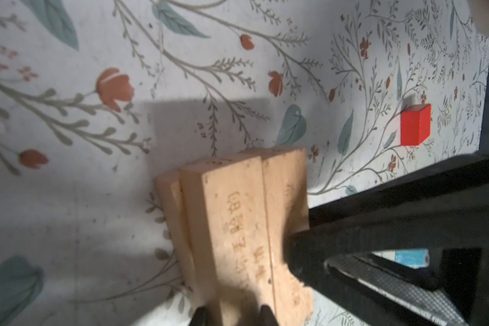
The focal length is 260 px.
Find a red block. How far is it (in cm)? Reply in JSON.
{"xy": [417, 115], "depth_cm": 22.7}
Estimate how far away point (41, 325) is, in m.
0.078
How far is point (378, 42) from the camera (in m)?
0.193
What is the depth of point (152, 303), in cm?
10.1
